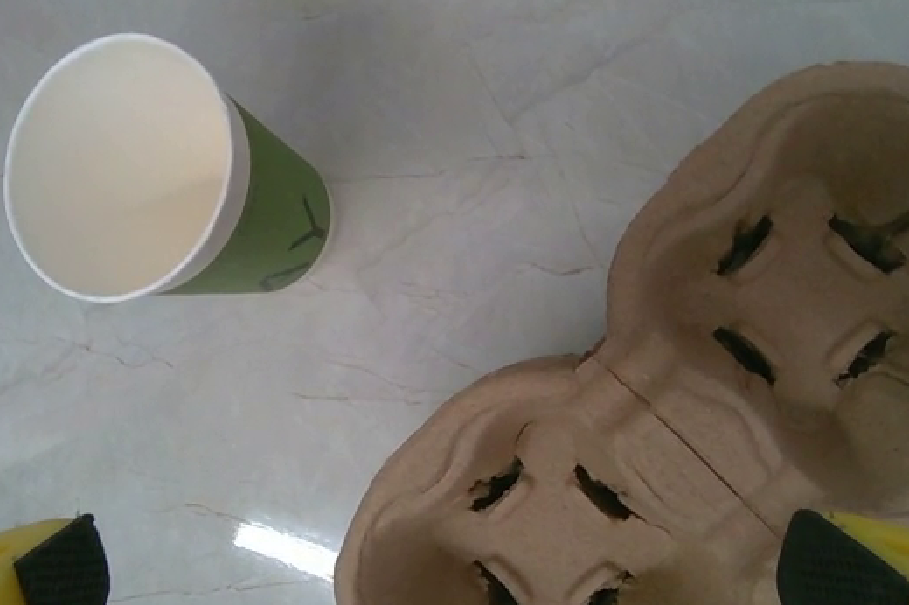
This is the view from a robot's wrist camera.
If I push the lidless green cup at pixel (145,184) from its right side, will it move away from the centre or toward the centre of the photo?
Away from the centre.
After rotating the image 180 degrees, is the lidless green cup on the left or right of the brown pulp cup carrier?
Right.
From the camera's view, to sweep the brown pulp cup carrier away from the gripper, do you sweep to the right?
Yes.
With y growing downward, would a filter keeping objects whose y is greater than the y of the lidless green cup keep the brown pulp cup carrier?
Yes.
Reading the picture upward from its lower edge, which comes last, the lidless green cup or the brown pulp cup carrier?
The lidless green cup.
